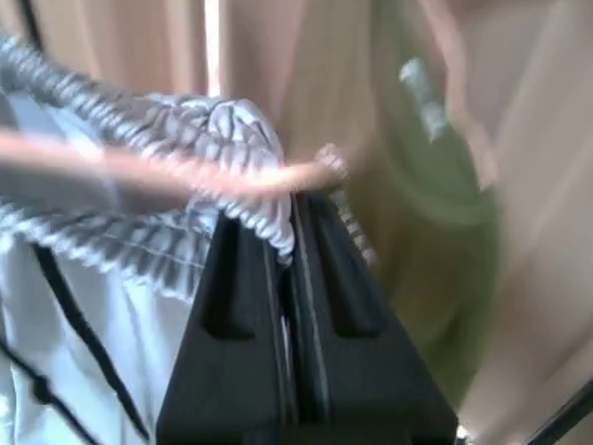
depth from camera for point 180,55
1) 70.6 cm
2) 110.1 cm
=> 1
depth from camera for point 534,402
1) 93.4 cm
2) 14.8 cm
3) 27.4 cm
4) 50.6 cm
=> 1
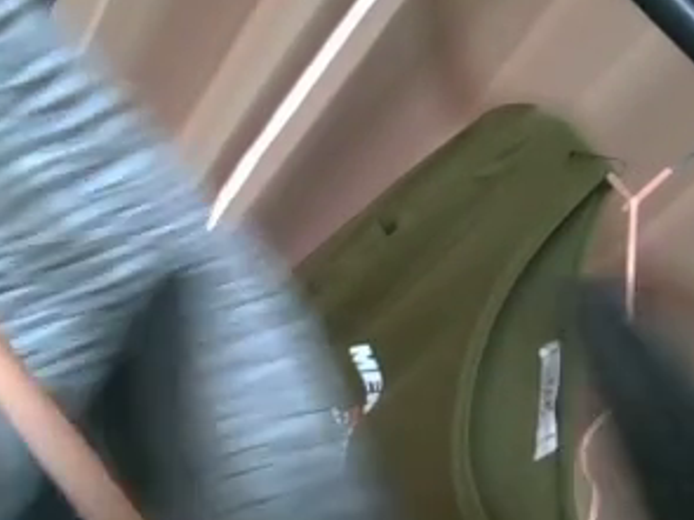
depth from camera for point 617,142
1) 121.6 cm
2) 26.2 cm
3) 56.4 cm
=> 3
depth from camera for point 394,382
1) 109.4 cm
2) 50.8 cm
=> 2
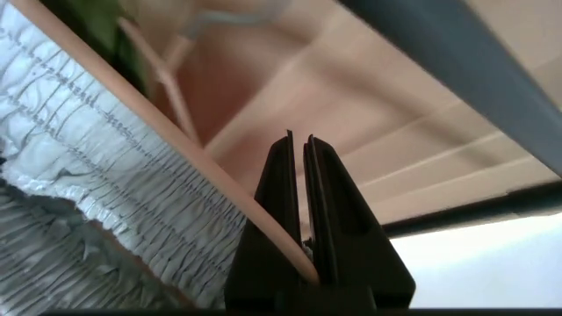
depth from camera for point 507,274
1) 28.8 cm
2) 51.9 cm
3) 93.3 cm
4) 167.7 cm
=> 3
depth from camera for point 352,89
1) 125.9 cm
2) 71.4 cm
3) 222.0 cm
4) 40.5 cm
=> 4
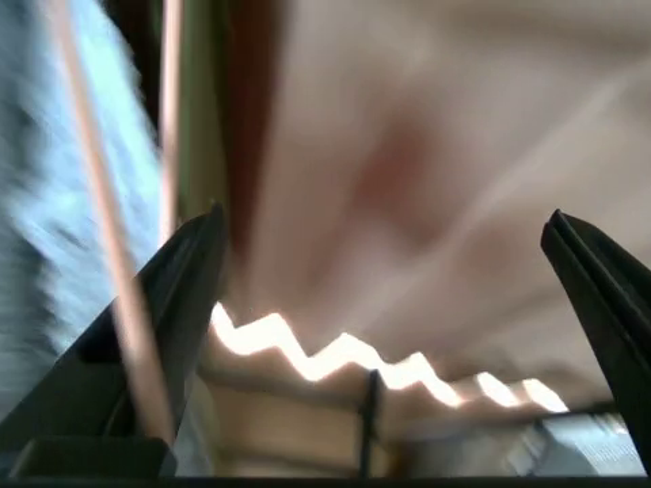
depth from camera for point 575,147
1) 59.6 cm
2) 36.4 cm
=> 2
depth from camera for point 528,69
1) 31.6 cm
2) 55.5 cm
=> 1
